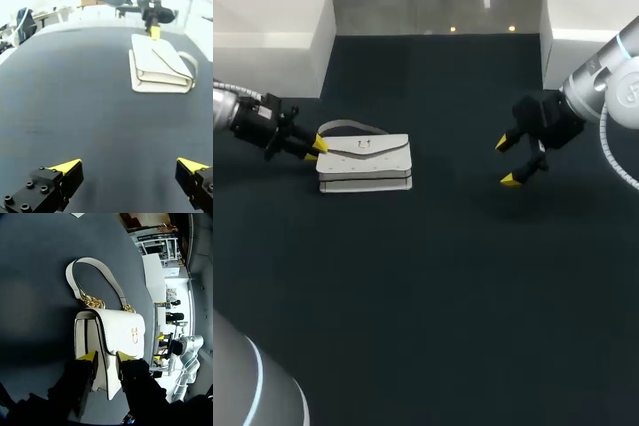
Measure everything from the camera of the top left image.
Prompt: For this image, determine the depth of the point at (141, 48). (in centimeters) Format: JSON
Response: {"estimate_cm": 29.6}

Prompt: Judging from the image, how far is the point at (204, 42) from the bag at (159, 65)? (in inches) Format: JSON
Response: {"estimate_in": 16.5}

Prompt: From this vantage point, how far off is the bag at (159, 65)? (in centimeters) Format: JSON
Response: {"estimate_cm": 24.5}

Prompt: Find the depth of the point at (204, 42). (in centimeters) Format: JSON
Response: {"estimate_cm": 41.0}

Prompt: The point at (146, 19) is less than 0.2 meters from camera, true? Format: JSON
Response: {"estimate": false}

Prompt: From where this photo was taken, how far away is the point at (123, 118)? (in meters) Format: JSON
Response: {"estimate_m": 0.237}

